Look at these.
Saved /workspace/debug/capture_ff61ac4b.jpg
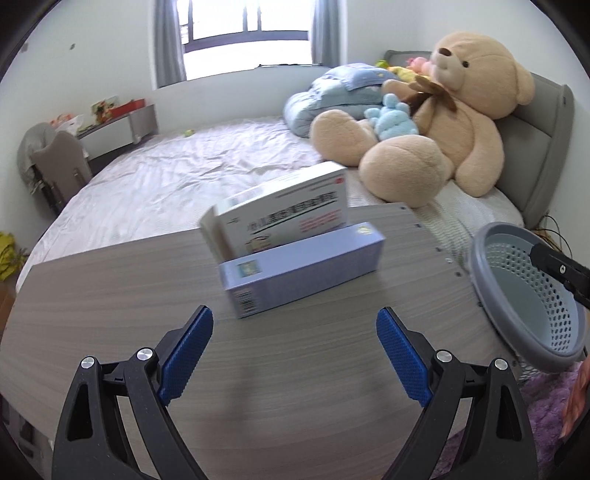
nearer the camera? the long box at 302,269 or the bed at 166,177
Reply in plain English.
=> Looking at the long box at 302,269 and the bed at 166,177, the camera sits closer to the long box.
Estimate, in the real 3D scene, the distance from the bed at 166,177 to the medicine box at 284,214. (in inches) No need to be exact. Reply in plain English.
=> The direct distance between the bed at 166,177 and the medicine box at 284,214 works out to 28 inches.
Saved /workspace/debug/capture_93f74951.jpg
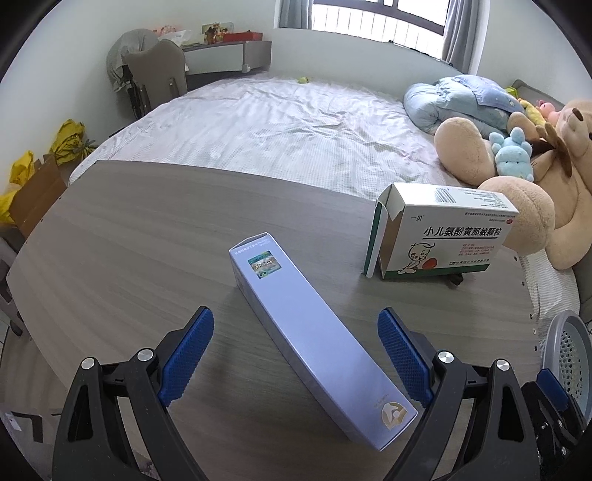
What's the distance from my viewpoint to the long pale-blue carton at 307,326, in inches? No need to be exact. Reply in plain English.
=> The photo places the long pale-blue carton at 307,326 at a depth of 5 inches.
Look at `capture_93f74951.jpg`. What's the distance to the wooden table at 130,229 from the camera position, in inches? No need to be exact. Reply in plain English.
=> The camera depth at the wooden table at 130,229 is 8 inches.
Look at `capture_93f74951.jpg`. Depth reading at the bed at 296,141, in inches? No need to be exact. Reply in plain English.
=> The bed at 296,141 has a depth from the camera of 21 inches.
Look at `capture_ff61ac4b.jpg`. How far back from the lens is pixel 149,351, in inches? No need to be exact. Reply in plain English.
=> The range from the camera to pixel 149,351 is 3 inches.
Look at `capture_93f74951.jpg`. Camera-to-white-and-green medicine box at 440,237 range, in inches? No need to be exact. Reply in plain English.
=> Along the camera's viewing axis, the white-and-green medicine box at 440,237 is 6 inches out.
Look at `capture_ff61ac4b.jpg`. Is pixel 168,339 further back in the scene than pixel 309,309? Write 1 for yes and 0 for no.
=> 0
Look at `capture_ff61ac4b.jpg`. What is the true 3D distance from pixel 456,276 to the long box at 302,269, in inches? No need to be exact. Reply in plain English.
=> In the real scene, pixel 456,276 and the long box at 302,269 are separated by 8 inches, point to point.
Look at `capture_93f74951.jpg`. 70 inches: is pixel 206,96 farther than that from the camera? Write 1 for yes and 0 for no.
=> 0
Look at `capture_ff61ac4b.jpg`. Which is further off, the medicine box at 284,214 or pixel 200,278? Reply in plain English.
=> Depth comparison of the medicine box at 284,214 and pixel 200,278: the farther is pixel 200,278.
